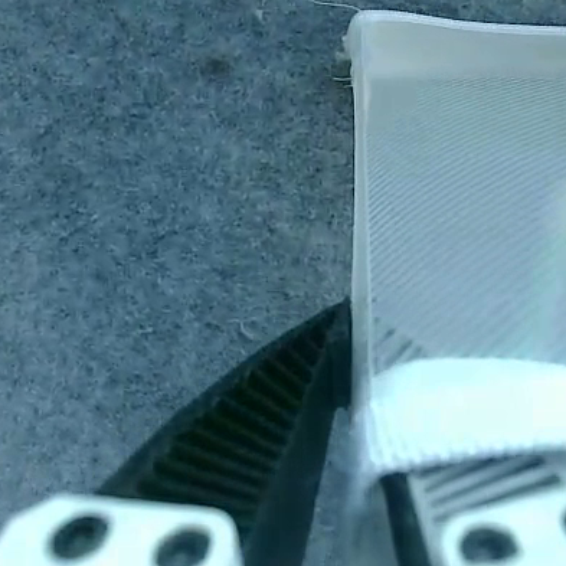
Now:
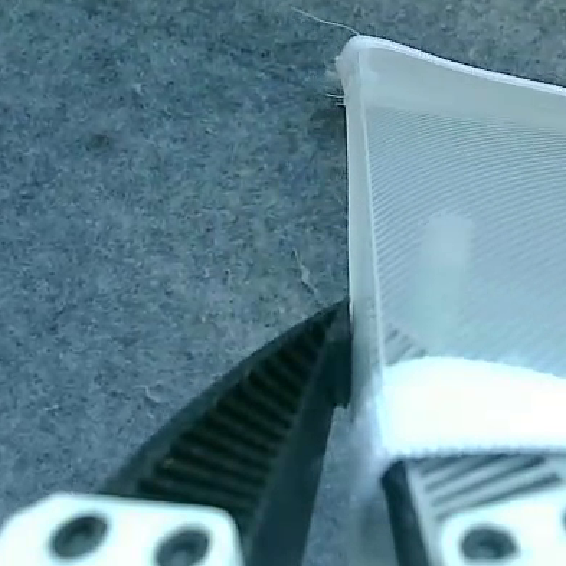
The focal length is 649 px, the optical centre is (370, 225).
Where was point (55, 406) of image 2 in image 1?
[149, 330]
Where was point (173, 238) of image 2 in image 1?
[281, 175]
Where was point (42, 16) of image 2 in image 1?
out of view
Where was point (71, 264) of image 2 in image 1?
[176, 189]
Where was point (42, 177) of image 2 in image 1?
[154, 98]
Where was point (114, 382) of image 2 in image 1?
[209, 313]
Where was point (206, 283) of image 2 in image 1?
[311, 224]
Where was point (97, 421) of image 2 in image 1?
[189, 349]
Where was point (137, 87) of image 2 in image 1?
[257, 13]
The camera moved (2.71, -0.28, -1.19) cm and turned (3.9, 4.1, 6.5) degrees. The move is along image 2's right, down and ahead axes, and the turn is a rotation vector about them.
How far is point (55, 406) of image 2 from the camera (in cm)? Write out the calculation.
Same point in image 1: (149, 330)
Lens distortion: small
With the camera's turn undone = (149, 330) rotated by (-3.9, -4.1, -6.5) degrees = (109, 408)
Parallax in x = 109 - 55 = 54 px
Pixels from centre = 109 - 370 = -261 px
Depth = (focal length · move right - pixels from centre · move ahead) / parallax = (649 · 2.71 - (-261) · (-1.19)) / 54 = (1758.79 - 310.59) / 54 = 1448.2 / 54 = 26.8 cm
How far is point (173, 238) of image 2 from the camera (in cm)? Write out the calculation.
Same point in image 1: (281, 175)
Lens distortion: small
With the camera's turn undone = (281, 175) rotated by (-3.9, -4.1, -6.5) degrees = (231, 232)
Parallax in x = 231 - 173 = 58 px
Pixels from centre = 231 - 370 = -139 px
Depth = (focal length · move right - pixels from centre · move ahead) / parallax = (649 · 2.71 - (-139) · (-1.19)) / 58 = (1758.79 - 165.41) / 58 = 1593.38 / 58 = 27.5 cm
